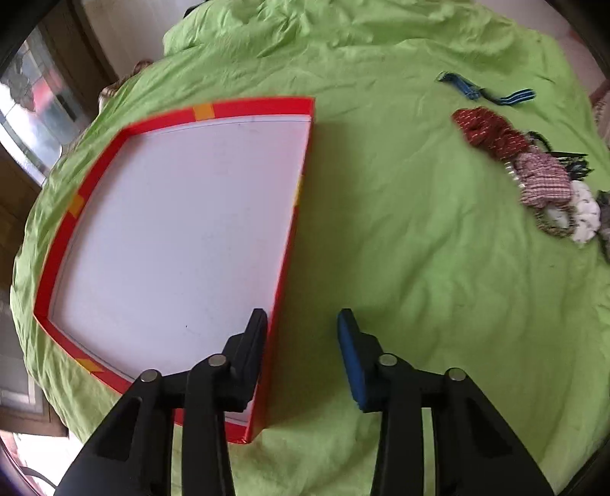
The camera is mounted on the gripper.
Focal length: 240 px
d(the spot at pixel (236, 332), the shallow red box at (252, 105)) ... 19 cm
depth reading for the shallow red box at (252, 105) ... 18 cm
the spot at pixel (196, 85) depth value ... 28 cm
the spot at pixel (470, 254) camera range ... 13 cm
range to the spot at pixel (396, 283) ... 13 cm
